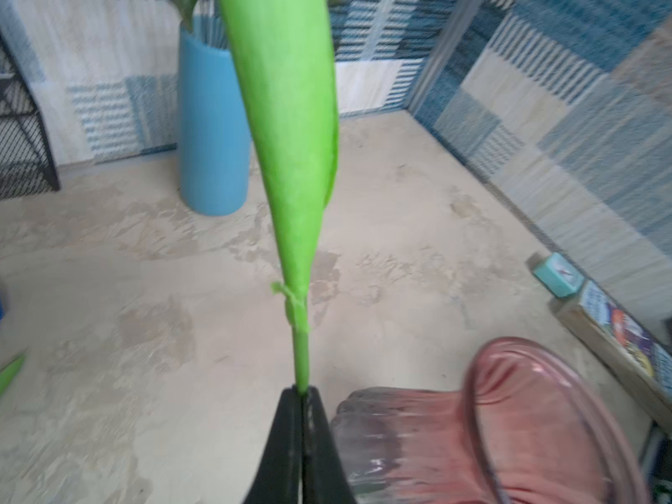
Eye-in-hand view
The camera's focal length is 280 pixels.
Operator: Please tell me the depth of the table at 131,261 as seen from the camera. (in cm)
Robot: Around 32.9 cm.
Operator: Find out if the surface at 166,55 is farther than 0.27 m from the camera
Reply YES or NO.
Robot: YES
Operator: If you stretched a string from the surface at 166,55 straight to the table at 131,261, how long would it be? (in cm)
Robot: Around 27.4 cm, point to point.
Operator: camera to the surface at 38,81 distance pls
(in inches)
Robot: Looks like 11.4 in.
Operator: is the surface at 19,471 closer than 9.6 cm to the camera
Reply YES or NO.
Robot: NO
